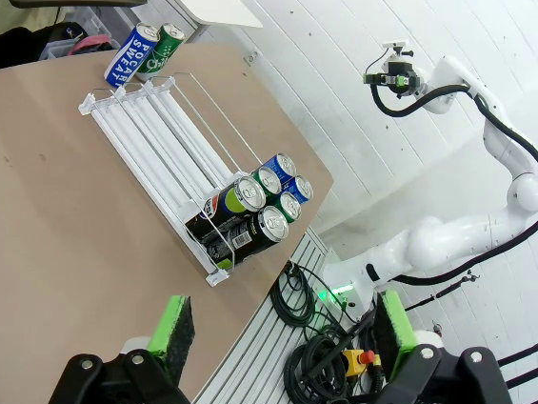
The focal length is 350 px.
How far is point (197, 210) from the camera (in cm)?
60.1
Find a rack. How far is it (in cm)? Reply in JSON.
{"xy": [179, 169], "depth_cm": 62.5}
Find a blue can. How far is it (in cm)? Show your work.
Location: (297, 186)
Opposite edges: (290, 179), (306, 201)
Span in the image = √((306 - 290)² + (201 - 179)²) = 27 px
Real span ≈ 5.0 cm
Depth = focal length · real span / span in the image = 350 · 5.0 / 27 = 64.8 cm
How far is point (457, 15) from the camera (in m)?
1.36
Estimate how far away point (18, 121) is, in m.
0.45
